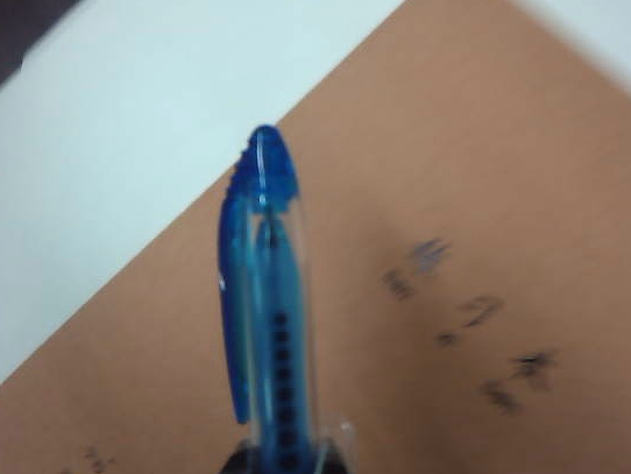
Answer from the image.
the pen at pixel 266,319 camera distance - 3 in.
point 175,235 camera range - 8 in.
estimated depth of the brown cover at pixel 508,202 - 6 in.
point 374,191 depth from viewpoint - 7 in.
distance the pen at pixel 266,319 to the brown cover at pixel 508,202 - 4 in.
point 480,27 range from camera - 7 in.
